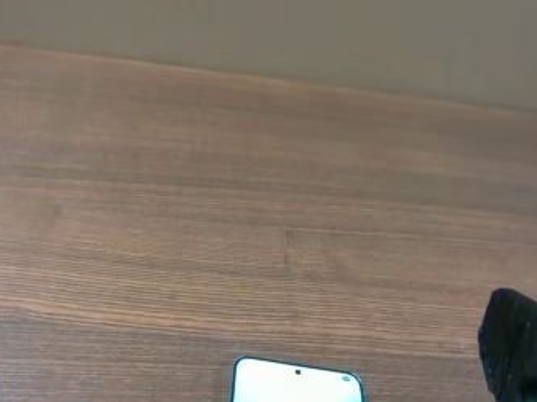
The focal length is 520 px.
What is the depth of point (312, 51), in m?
0.623
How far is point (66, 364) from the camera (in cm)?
26.7
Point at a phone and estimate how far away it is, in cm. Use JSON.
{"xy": [282, 390], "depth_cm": 26.4}
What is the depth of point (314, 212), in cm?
41.1
